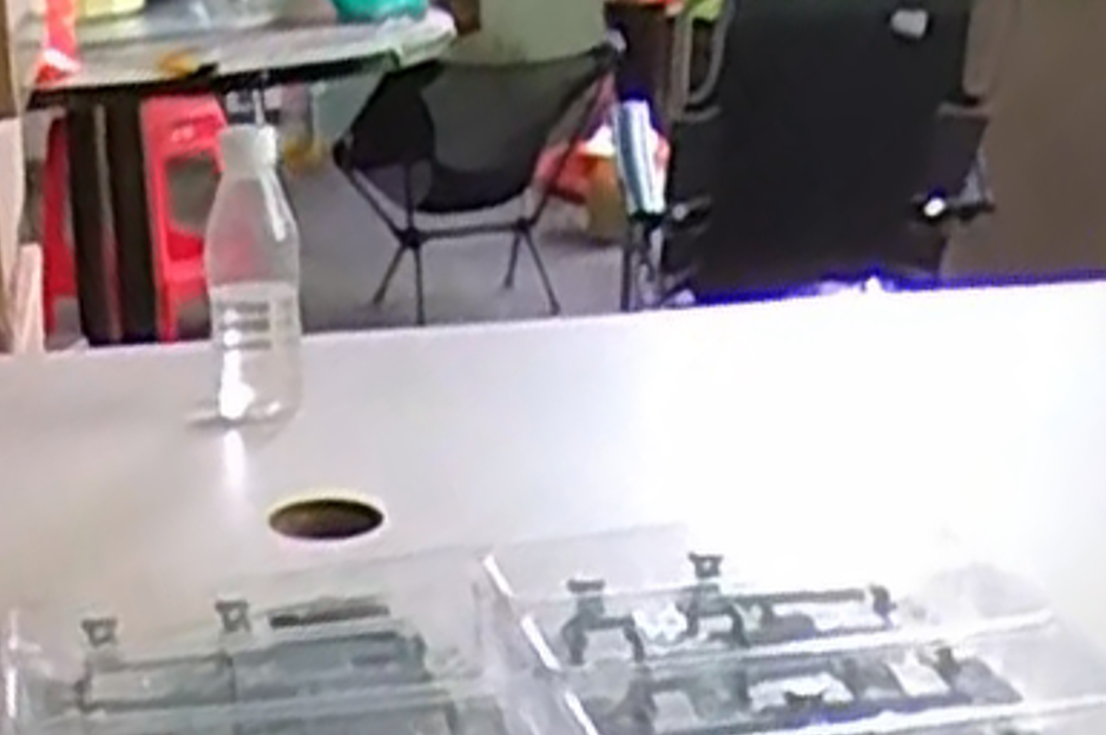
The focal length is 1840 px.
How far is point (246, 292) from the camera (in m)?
1.079
